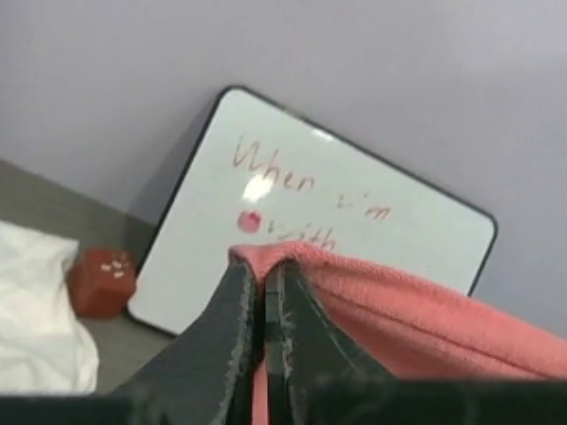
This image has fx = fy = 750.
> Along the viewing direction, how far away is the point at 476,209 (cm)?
Around 97.3 centimeters.
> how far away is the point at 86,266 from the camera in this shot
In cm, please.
Around 80.6 centimeters.
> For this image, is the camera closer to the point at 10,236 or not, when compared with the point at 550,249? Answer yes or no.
Yes.
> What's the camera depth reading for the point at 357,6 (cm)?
Around 79.7 centimeters.
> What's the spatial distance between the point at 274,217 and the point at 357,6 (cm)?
Around 26.2 centimeters.
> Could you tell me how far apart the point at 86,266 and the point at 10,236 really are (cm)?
Around 10.0 centimeters.
